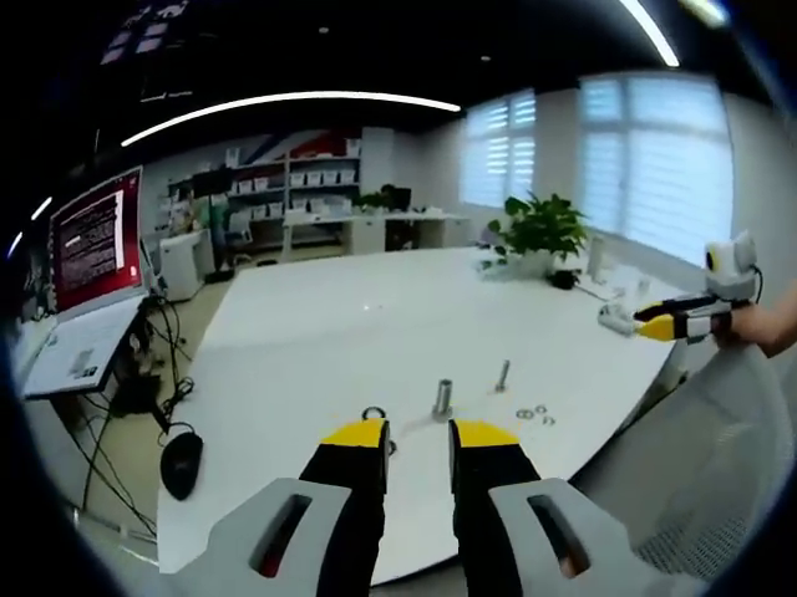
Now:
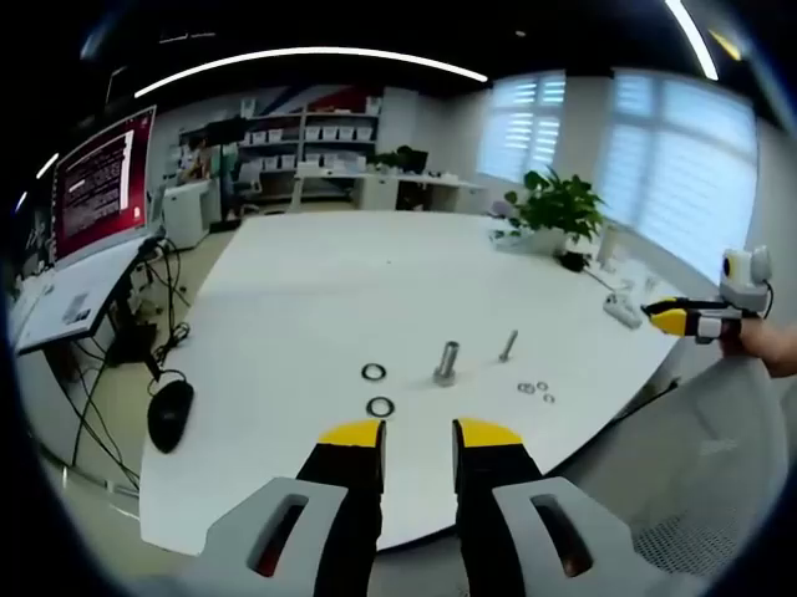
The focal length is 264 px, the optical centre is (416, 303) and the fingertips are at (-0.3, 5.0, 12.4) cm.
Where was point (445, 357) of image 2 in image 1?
[440, 395]
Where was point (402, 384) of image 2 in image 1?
[402, 425]
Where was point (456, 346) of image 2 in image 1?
[449, 383]
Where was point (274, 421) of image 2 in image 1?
[282, 466]
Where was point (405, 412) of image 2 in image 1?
[406, 451]
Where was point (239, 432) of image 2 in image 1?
[250, 478]
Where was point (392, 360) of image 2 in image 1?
[391, 400]
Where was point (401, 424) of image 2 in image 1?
[403, 462]
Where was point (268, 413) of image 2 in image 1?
[276, 459]
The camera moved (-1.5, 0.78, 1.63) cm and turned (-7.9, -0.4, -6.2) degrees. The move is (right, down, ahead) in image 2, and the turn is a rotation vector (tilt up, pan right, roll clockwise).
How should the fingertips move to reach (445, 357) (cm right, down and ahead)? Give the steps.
Match in image 1: (440, 395)
Lens distortion: small
Without the rotation = (440, 395) rotated by (7.9, 0.4, 6.2) degrees = (433, 358)
Parallax in x = 433 - 445 = -12 px
Pixels from centre = 433 - 416 = 17 px
Depth = (focal length * move right - pixels from centre * move ahead) / parallax = (264 * (-1.5) - 17 * 1.63) / (-12) = (-396 - 27.71) / (-12) = -423.71 / (-12) = 35.3 cm
Right of the camera: about 3.9 cm
Down from the camera: about 7.4 cm
From the fingertips = (right, down, depth) - fingertips = (3.9, 7.4, 35.3) - (-0.3, 5.0, 12.4) = (4.2, 2.4, 22.9) cm
Would the fingertips close on that exact spot? no
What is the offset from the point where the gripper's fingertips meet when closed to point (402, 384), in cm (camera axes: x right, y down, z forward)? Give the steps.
Match in image 1: (402, 425)
Lens distortion: small
Without the rotation = (402, 425) rotated by (7.9, 0.4, 6.2) degrees = (394, 381)
Parallax in x = 394 - 402 = -8 px, too small to triangulate
Depth by eye: about 35.2 cm
Right of the camera: about -1.9 cm
Down from the camera: about 11.2 cm
From the fingertips = (right, down, depth) - fingertips = (-1.9, 11.2, 35.2) - (-0.3, 5.0, 12.4) = (-1.6, 6.2, 22.8) cm
Would the fingertips close on that exact spot? no
